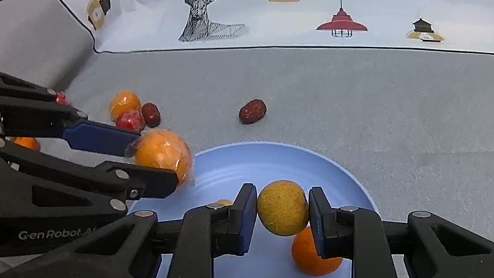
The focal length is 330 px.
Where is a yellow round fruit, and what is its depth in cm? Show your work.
Position in the image: (282, 205)
Endpoints: (282, 180), (282, 235)
Apparent span = 235 - 180 = 55 px
Real span ≈ 2.4 cm
Distance = focal length · real span / apparent span = 330 · 2.4 / 55 = 14.4 cm
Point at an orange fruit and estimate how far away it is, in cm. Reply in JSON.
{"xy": [124, 102], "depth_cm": 36.8}
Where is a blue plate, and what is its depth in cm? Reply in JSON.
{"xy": [221, 170], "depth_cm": 29.5}
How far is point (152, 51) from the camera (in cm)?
52.3
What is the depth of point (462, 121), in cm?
32.7
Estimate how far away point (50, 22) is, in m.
0.410
